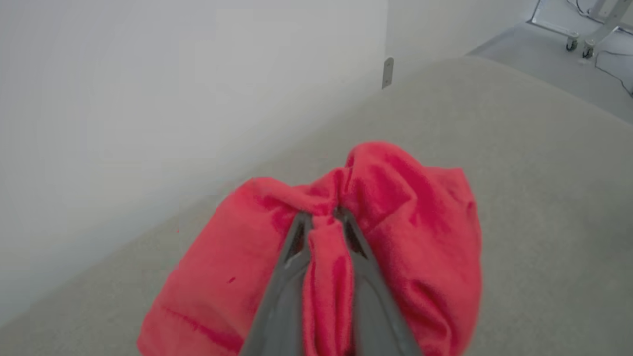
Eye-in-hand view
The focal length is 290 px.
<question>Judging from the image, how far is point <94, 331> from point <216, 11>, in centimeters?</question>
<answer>42.4 cm.</answer>
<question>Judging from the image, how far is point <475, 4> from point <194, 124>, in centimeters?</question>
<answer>93.3 cm.</answer>
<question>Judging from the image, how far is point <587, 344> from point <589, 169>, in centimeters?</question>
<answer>22.4 cm.</answer>
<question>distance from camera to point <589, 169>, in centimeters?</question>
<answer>35.3 cm.</answer>
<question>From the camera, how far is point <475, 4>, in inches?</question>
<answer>33.9 in.</answer>
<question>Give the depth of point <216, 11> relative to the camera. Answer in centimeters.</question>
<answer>38.8 cm.</answer>
